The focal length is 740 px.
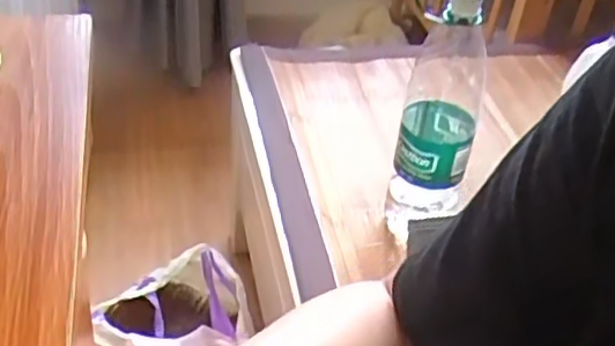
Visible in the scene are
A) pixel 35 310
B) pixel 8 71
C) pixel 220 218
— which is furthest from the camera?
pixel 220 218

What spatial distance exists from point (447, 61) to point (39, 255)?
0.596 meters

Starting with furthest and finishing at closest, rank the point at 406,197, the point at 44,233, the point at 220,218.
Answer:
1. the point at 220,218
2. the point at 406,197
3. the point at 44,233

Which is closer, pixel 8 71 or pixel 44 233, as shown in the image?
pixel 44 233

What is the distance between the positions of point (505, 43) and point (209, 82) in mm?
791

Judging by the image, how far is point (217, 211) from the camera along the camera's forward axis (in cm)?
152.5

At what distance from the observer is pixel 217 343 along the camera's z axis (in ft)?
3.112

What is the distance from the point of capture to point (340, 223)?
95.1 cm

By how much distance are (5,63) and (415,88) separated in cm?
48.1

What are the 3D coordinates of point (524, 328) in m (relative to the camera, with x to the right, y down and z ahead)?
(0.107, 0.076, 0.370)

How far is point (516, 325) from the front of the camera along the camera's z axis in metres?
0.370

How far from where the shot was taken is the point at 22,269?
1.229 ft

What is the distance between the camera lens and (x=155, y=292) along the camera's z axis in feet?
3.687

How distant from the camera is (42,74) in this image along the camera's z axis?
55.2 centimetres

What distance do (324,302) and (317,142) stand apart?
2.486 ft

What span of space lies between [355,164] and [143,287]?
15.54 inches

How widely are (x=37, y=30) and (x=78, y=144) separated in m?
0.131

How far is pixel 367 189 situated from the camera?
127.3cm

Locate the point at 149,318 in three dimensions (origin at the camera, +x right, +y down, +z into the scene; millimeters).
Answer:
(-243, 224, 1128)

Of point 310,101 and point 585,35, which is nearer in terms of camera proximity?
point 310,101

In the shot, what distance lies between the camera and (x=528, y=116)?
1346 millimetres

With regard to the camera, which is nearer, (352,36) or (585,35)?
(585,35)

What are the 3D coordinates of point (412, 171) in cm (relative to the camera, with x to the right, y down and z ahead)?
(12.0, -0.1, 85.1)
